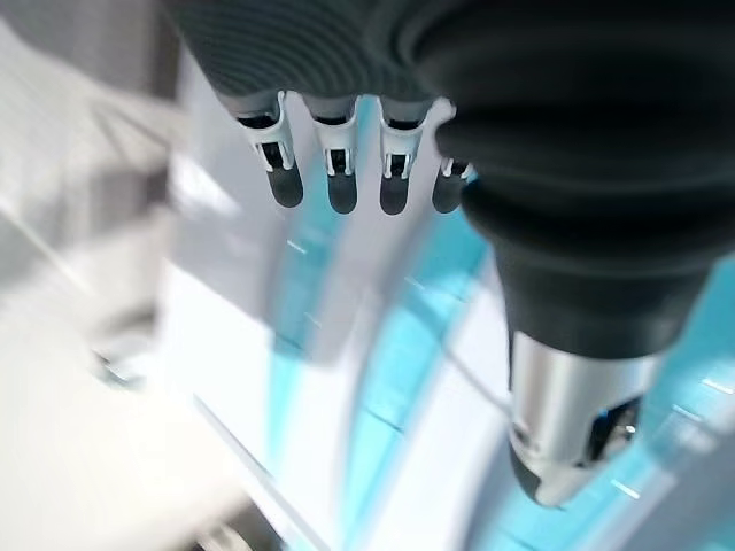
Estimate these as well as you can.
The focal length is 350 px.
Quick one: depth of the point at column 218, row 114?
0.365 m.
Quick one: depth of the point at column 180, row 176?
0.428 m.
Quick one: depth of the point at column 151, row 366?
0.533 m.
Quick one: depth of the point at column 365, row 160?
0.239 m.
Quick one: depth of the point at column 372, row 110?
0.234 m.
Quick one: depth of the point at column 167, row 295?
0.482 m.
